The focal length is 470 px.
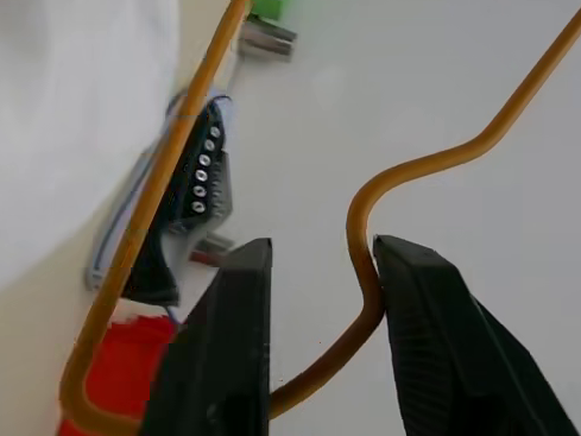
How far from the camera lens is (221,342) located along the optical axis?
6.4 centimetres

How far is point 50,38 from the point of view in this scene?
20.6 centimetres

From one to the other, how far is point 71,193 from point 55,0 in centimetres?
11.2

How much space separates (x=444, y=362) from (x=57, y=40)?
22.1cm

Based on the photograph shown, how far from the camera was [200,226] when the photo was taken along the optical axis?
1.534ft

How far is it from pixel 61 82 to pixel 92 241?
6.67 inches

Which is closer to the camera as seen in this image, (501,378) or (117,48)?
(501,378)

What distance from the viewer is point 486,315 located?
0.227ft

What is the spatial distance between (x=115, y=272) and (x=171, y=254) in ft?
1.13

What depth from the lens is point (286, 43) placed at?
686 mm

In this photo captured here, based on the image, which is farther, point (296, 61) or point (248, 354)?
point (296, 61)

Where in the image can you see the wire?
(355, 237)

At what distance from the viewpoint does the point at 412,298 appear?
0.08 m

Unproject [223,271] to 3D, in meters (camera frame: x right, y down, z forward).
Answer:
(-0.011, 0.009, 0.080)

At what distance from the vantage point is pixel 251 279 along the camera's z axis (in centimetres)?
7.7

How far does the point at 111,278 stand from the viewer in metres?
0.10

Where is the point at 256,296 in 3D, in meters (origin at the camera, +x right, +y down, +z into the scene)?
(-0.005, 0.012, 0.073)

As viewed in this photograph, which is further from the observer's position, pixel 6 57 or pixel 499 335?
pixel 6 57
